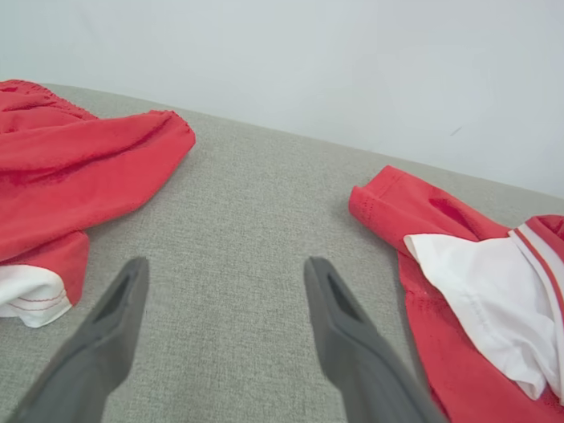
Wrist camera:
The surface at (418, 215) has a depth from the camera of 12.1 in.
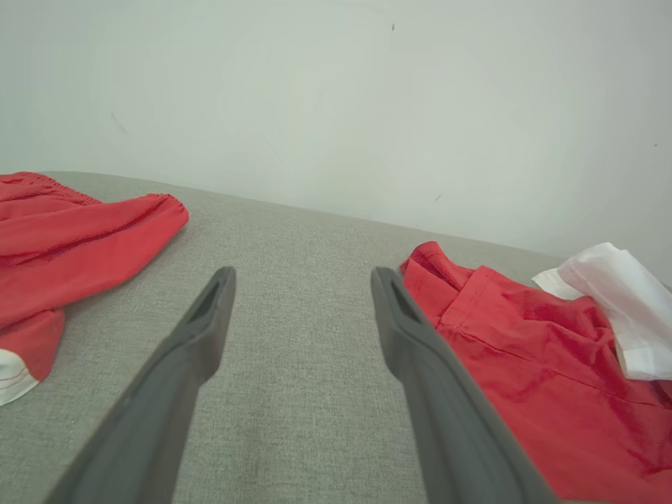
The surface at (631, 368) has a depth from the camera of 11.0 in.
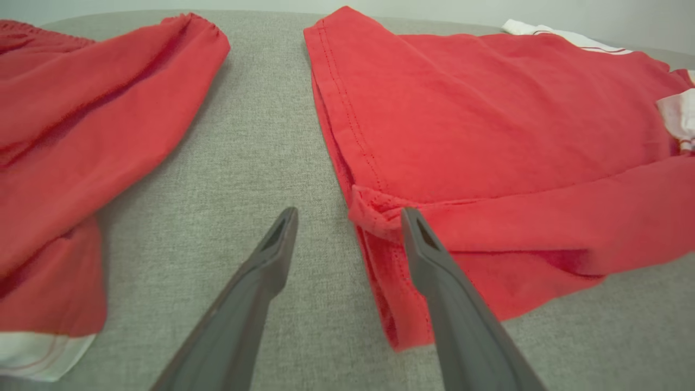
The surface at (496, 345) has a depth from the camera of 2.2 in.
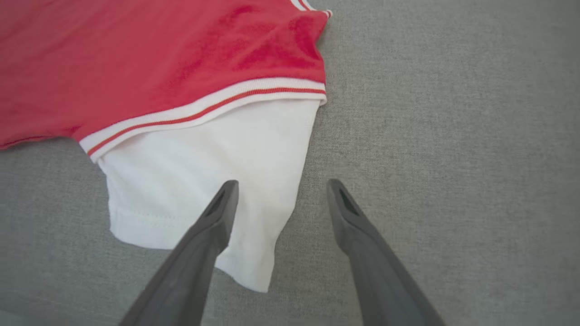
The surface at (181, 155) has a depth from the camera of 5.1 in.
